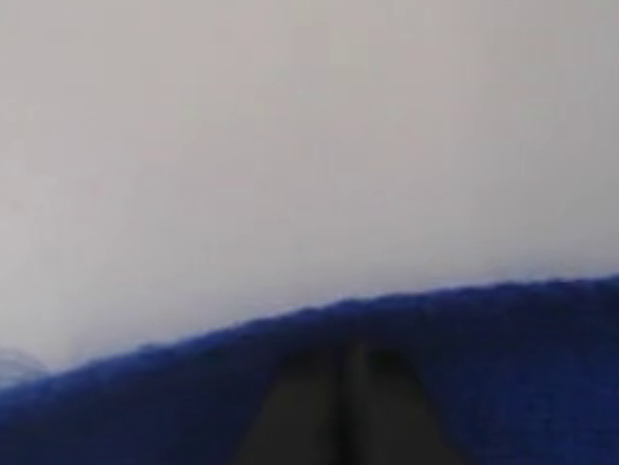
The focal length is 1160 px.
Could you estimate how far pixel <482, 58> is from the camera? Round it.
14 cm.
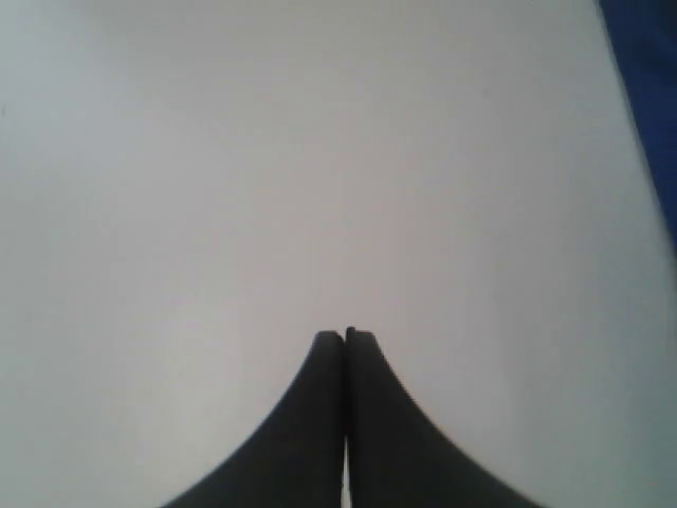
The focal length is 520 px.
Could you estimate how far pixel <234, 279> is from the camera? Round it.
36 cm.
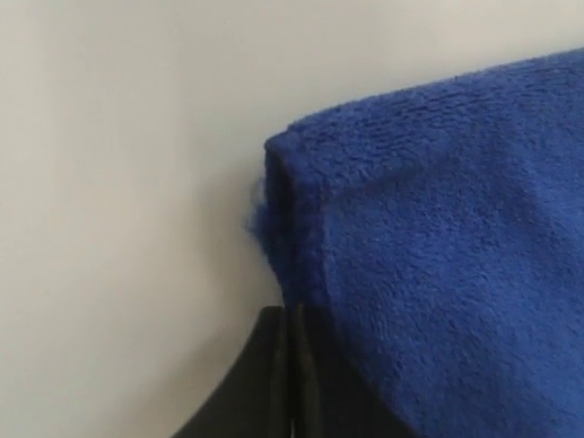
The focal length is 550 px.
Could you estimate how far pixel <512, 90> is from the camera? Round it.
15 cm.
